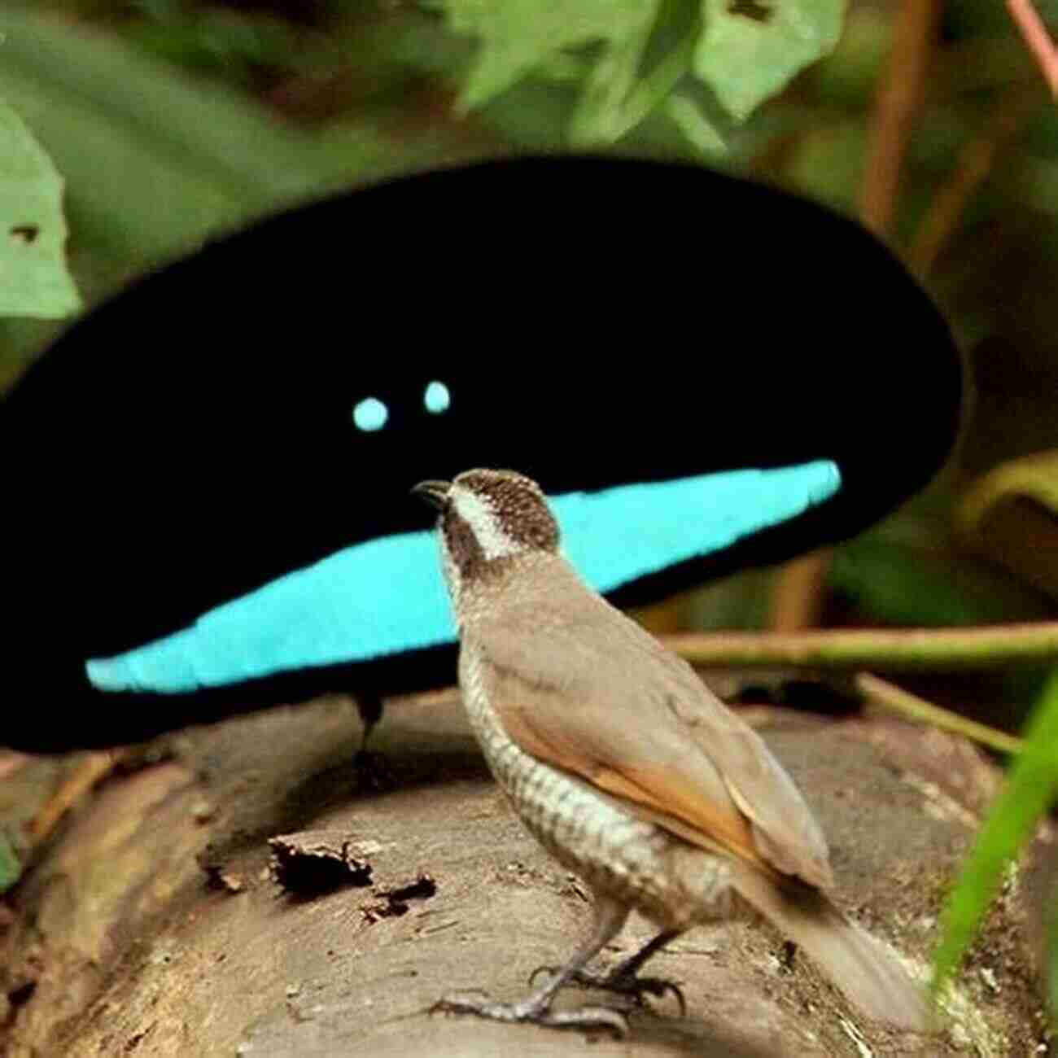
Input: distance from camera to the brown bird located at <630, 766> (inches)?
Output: 42.3
